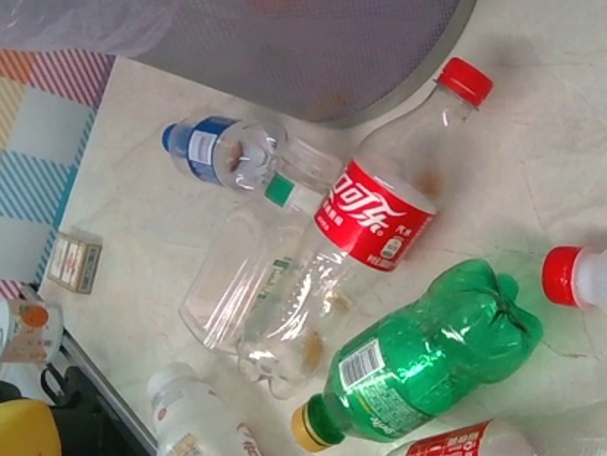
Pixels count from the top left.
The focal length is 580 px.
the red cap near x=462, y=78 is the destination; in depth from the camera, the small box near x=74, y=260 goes closer
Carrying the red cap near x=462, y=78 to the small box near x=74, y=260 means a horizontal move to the left in the frame.
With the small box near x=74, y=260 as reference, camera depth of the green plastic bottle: closer.
